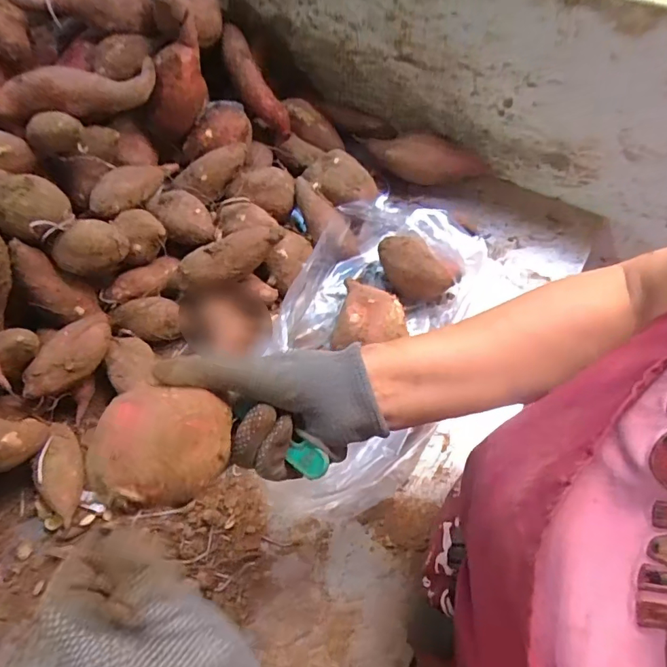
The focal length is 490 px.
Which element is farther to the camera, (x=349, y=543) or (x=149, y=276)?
(x=149, y=276)

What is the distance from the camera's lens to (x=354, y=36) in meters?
0.622

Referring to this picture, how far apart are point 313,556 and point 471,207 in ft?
1.522

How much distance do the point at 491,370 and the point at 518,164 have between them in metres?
0.438

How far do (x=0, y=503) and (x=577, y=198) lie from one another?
755 mm

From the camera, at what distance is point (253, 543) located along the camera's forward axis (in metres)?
0.461

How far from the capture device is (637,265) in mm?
311

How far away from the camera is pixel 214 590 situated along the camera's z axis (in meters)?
0.442

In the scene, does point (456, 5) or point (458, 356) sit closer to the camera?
point (458, 356)

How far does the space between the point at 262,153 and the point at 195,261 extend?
0.728ft

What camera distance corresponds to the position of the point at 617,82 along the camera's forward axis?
51.0 centimetres

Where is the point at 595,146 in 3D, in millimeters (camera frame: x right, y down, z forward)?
(309, -221, 578)

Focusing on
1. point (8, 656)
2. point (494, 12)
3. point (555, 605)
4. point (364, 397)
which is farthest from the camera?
point (494, 12)

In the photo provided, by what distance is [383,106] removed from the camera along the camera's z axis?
0.679m

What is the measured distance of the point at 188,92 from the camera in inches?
22.68

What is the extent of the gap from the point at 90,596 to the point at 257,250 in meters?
0.353

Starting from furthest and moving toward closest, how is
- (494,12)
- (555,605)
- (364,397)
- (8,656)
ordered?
(494,12), (8,656), (364,397), (555,605)

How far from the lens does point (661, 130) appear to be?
0.525 meters

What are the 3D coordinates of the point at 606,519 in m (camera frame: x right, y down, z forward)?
(0.117, 0.080, 0.210)

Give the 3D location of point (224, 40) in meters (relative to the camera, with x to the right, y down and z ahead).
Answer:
(-0.142, -0.383, 0.640)

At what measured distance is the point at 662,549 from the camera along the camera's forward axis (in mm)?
189

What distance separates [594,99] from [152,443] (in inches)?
22.19
